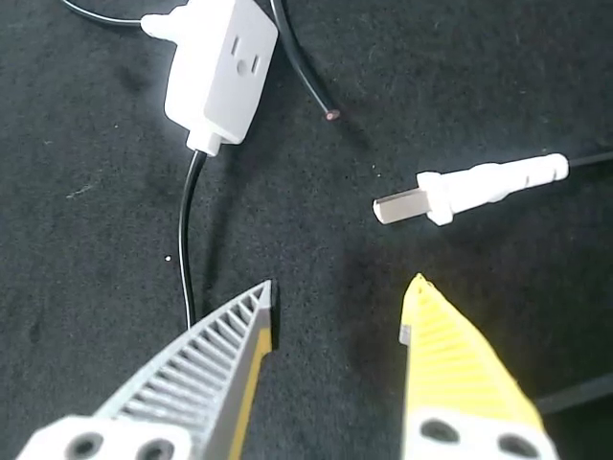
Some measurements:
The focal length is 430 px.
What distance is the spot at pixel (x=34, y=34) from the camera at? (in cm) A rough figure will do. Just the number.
23
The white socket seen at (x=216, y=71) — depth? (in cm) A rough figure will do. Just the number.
15
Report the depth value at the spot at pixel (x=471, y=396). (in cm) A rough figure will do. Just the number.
8
